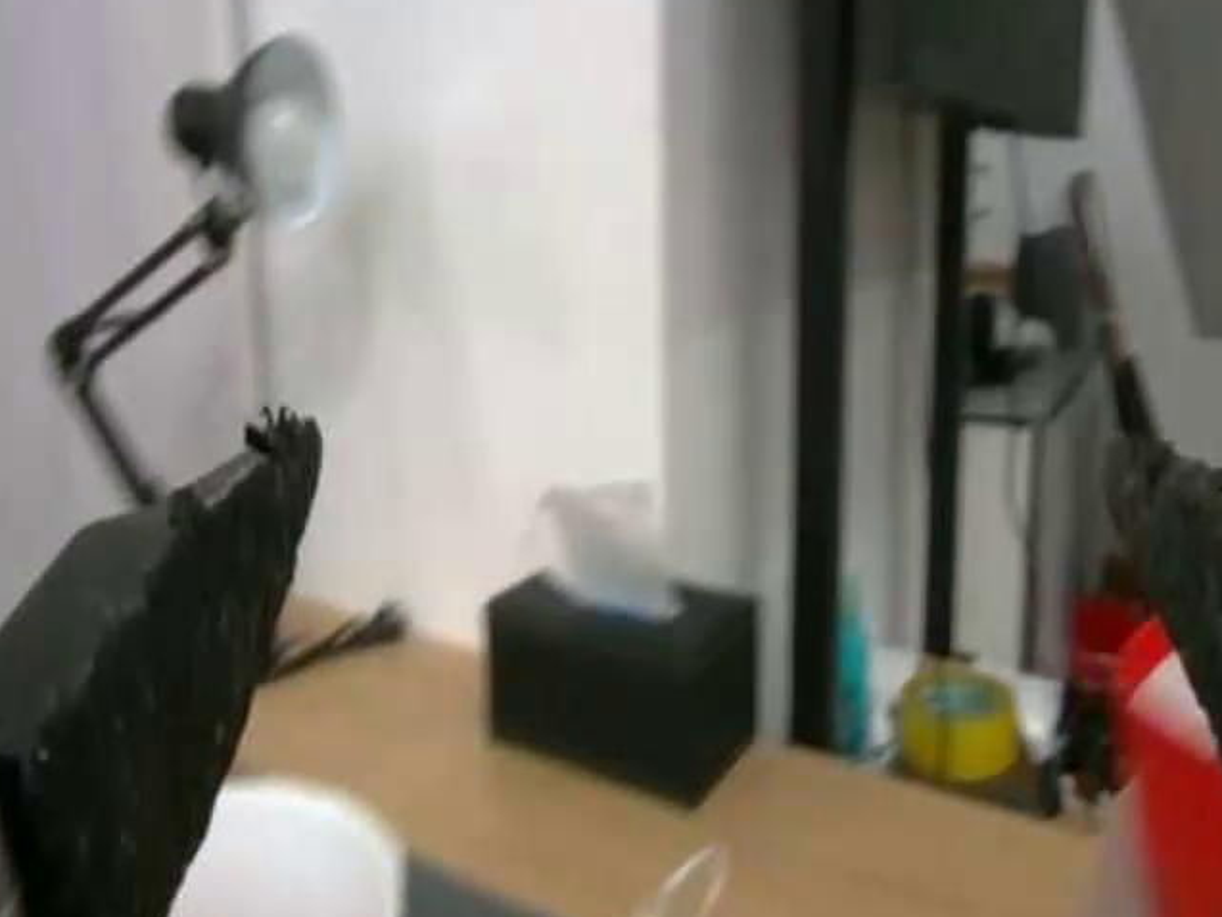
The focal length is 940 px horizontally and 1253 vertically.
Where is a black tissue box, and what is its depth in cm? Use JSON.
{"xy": [637, 699], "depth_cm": 71.2}
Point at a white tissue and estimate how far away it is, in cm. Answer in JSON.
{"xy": [605, 555], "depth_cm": 74.4}
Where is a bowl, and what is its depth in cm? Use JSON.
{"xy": [292, 887], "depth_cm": 52.0}
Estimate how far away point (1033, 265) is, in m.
2.424
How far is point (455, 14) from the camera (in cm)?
87.2
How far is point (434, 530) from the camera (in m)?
0.981
